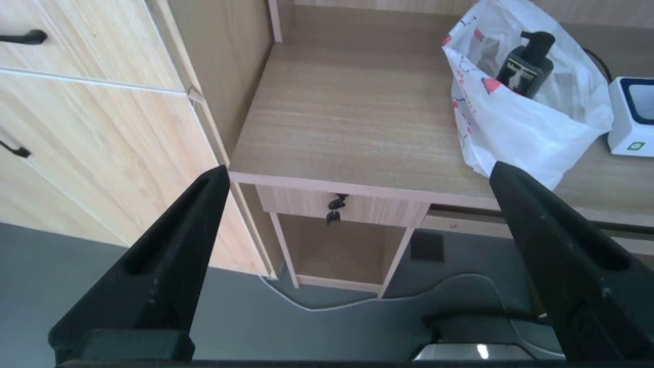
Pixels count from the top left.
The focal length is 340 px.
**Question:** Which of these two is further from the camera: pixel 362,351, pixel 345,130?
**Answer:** Pixel 362,351.

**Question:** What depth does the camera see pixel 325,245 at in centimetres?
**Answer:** 108.4 centimeters.

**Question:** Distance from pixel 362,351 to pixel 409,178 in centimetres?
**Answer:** 73.0 centimeters.

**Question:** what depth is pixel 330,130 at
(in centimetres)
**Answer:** 55.9 centimeters.

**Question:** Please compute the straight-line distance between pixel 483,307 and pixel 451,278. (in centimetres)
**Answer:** 12.9 centimeters.

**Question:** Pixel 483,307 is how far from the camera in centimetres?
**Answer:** 109.7 centimeters.

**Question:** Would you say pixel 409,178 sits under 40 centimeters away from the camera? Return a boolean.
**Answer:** False

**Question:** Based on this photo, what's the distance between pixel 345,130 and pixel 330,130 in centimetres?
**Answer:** 2.5 centimeters.

